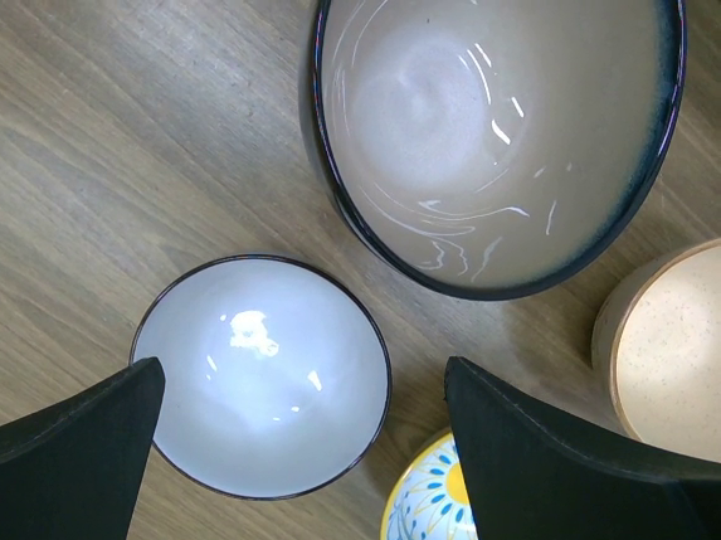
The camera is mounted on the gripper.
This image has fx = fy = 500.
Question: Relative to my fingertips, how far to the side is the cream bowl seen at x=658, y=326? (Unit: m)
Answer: 0.193 meters right, more or less.

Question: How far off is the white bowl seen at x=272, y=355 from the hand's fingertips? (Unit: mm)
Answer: The fingertips are 129 millimeters from the white bowl seen at x=272, y=355.

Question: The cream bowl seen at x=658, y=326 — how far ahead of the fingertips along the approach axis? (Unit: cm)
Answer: 8.2 centimeters ahead.

